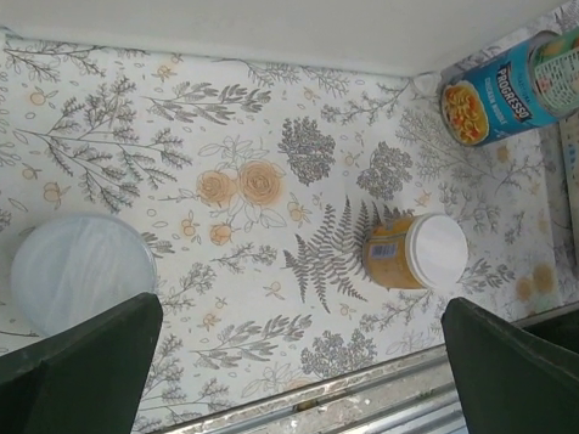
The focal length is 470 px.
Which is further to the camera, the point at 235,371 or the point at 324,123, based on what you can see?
the point at 324,123

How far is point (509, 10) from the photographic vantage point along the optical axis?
0.37 meters

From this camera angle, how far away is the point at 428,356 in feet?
1.54

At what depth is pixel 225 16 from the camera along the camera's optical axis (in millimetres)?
344

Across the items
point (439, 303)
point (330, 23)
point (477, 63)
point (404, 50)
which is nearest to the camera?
point (330, 23)

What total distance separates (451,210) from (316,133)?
180 millimetres

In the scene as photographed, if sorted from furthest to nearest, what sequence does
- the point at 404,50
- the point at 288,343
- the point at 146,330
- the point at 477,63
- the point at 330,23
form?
1. the point at 477,63
2. the point at 404,50
3. the point at 288,343
4. the point at 330,23
5. the point at 146,330

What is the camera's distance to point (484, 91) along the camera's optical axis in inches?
18.44

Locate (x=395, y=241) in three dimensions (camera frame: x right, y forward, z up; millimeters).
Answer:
(92, 407, -21)

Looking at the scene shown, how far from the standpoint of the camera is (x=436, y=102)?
20.54 inches

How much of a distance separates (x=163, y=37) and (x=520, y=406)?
35.2 centimetres

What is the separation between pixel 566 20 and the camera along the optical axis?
659mm

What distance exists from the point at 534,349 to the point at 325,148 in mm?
364

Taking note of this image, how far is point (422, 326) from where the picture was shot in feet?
1.55

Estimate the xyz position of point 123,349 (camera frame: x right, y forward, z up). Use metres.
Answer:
(-0.043, 0.122, -0.034)

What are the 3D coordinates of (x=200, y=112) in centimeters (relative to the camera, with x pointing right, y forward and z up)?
(-7.3, 39.7, 8.5)

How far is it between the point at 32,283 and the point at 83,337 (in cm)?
17.0

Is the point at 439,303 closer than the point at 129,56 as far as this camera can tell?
No

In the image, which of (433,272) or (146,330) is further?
(433,272)

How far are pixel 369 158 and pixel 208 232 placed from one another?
7.10 inches

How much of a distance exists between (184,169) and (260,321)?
140 mm

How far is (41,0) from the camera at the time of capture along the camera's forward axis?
0.988 ft

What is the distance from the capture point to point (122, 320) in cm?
12.1
